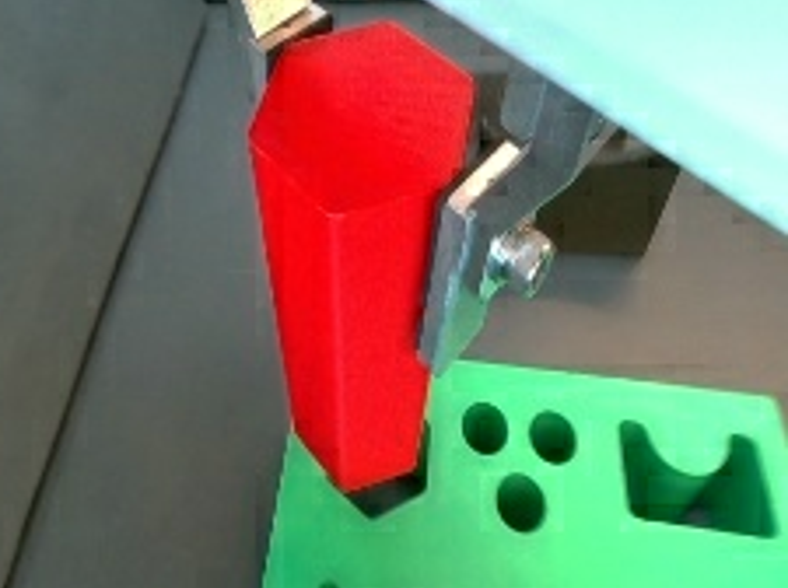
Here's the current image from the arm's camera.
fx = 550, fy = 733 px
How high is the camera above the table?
It's 11.0 in up.
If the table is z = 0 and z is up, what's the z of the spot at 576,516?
It's 1.9 in up.
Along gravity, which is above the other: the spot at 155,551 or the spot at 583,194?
It's the spot at 583,194.
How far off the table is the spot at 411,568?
Its height is 1.9 in.
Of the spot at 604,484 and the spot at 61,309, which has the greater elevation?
The spot at 604,484 is higher.
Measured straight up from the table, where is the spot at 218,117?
It's 0.0 in up.
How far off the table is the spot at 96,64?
Its height is 2.3 in.
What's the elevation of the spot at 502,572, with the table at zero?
Its height is 1.9 in.
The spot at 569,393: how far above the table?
It's 1.9 in up.
